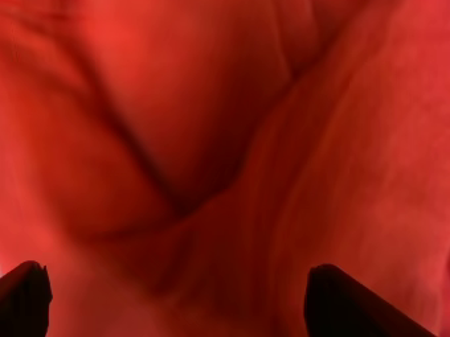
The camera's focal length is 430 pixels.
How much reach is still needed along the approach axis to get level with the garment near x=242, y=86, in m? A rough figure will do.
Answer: Estimated 0.07 m.
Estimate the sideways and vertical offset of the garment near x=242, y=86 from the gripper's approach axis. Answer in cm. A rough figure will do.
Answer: The gripper should go 2 cm right and 2 cm up.
